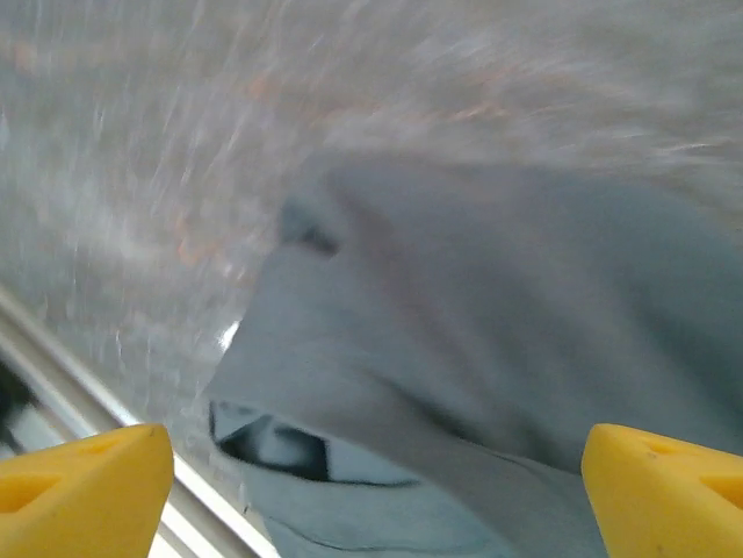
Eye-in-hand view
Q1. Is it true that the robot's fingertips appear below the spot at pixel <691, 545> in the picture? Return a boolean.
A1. False.

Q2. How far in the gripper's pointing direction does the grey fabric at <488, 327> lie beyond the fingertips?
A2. Roughly 0.09 m ahead of the tips.

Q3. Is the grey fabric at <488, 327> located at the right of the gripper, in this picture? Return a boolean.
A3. True

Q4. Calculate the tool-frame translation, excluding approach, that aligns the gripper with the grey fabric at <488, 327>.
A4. It's 0.05 m right and 0.03 m down in the gripper's frame.

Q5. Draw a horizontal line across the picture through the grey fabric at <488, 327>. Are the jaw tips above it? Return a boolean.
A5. False.

